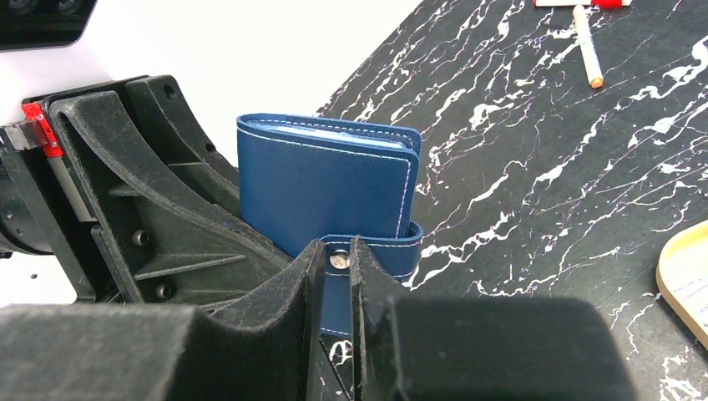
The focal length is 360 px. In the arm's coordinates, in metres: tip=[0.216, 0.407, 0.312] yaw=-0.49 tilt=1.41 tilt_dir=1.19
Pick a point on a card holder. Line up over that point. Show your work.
Card holder: at (328, 169)
Where the gripper would land: (500, 337)
Gap right in the picture ≈ 0.011 m, ignoring height (the point only appears left of the landing spot because of the viewpoint)
Gap up in the picture ≈ 0.023 m
Picture right, in the arm's axes = (cos(yaw), sin(yaw)) = (cos(-0.49), sin(-0.49)) = (0.882, -0.471)
Picture up, in the arm's axes = (-sin(yaw), cos(yaw)) = (0.471, 0.882)
Move = gap right · picture right + gap up · picture up = 0.011 · (0.882, -0.471) + 0.023 · (0.471, 0.882) = (0.021, 0.015) m
Goal = tip + move = (0.216, 0.407) + (0.021, 0.015) = (0.237, 0.422) m
Length of the move = √(0.021² + 0.015²) = 0.026 m
Lined up before the move (within 0.02 m)? 0.026 ≥ 0.02, so no
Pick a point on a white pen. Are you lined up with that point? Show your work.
White pen: at (596, 79)
Where the gripper would land: (500, 337)
Gap right in the picture ≈ 0.160 m
Gap up in the picture ≈ 0.259 m
Picture right, in the arm's axes = (cos(yaw), sin(yaw)) = (cos(-0.49), sin(-0.49)) = (0.882, -0.471)
Picture up, in the arm's axes = (-sin(yaw), cos(yaw)) = (0.471, 0.882)
Move = gap right · picture right + gap up · picture up = 0.160 · (0.882, -0.471) + 0.259 · (0.471, 0.882) = (0.263, 0.153) m
Goal = tip + move = (0.216, 0.407) + (0.263, 0.153) = (0.479, 0.560) m
Length of the move = √(0.263² + 0.153²) = 0.304 m
Lined up (within 0.02 m)? 0.304 ≥ 0.02, so no
